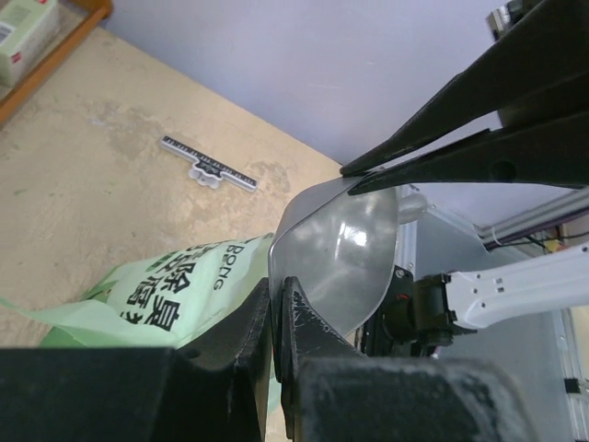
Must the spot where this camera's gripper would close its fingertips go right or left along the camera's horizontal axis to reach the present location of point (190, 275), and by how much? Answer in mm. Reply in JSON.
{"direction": "left", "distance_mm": 66}

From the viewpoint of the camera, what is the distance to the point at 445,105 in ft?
0.417

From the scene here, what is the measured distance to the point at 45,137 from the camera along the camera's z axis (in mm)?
429

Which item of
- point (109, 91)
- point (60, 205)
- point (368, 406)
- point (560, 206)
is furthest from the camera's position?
point (560, 206)

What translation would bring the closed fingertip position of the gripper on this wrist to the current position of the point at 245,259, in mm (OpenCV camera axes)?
(-28, -2, 89)

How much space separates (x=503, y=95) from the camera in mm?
109

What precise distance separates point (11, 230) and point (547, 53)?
47.1cm

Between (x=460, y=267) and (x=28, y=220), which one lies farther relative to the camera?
(x=460, y=267)

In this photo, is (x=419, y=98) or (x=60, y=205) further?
(x=419, y=98)

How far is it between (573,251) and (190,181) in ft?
1.499

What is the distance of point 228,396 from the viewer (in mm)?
49

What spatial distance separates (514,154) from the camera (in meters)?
0.113

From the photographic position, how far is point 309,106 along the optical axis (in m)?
0.616

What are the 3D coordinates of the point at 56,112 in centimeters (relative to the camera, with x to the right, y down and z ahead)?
(-30.6, -14.0, 44.7)

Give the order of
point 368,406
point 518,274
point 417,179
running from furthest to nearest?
point 518,274, point 417,179, point 368,406

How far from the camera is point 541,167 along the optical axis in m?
0.108

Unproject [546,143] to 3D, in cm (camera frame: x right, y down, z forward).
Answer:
(7.2, -2.4, 10.3)

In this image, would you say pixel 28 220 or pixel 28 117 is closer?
pixel 28 220

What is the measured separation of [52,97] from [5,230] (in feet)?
0.610

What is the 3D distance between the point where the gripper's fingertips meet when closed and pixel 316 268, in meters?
0.054

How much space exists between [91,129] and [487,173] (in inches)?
19.17

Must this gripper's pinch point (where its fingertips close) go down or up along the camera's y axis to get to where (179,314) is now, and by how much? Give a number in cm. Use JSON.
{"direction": "down", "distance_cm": 3.2}

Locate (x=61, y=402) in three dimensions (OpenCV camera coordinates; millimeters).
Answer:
(-21, 15, 31)

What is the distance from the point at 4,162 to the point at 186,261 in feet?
0.979

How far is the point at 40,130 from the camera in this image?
16.89 inches

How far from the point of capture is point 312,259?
0.198 metres

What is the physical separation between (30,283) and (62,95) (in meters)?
0.247
